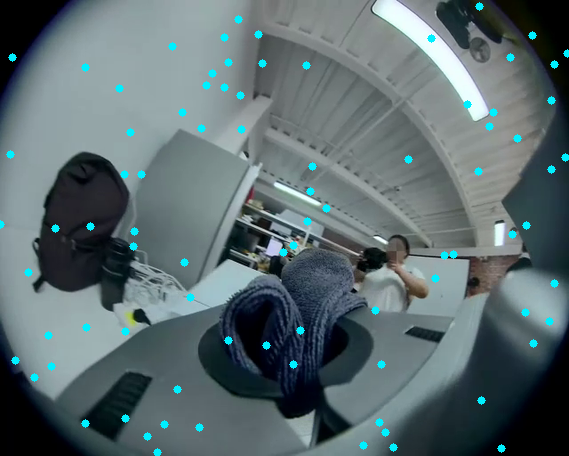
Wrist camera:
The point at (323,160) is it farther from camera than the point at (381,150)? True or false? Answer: True.
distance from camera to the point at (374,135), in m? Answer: Somewhere near 1.43 metres.
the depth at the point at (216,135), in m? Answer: Roughly 1.14 metres.
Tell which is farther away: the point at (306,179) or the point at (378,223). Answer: The point at (378,223) is the more distant one.
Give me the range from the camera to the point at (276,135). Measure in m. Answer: It's about 2.05 metres away.
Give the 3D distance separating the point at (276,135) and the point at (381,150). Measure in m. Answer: Somewhere around 1.71 metres.
